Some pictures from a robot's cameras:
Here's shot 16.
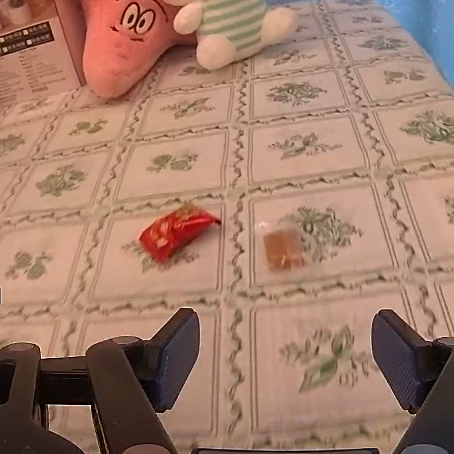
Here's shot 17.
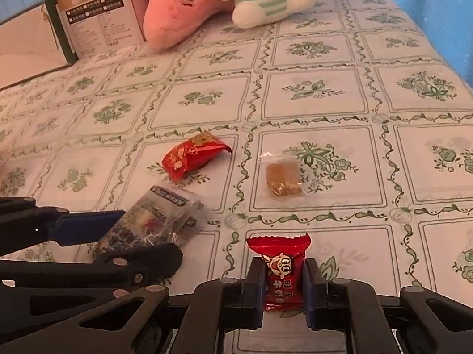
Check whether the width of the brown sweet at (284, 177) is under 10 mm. no
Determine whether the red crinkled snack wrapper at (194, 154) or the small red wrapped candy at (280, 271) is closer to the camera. the small red wrapped candy
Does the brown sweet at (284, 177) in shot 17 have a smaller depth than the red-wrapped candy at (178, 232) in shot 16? yes
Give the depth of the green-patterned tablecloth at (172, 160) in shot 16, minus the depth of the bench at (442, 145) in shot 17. 139 mm
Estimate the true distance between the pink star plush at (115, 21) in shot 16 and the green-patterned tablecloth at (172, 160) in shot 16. 215 mm
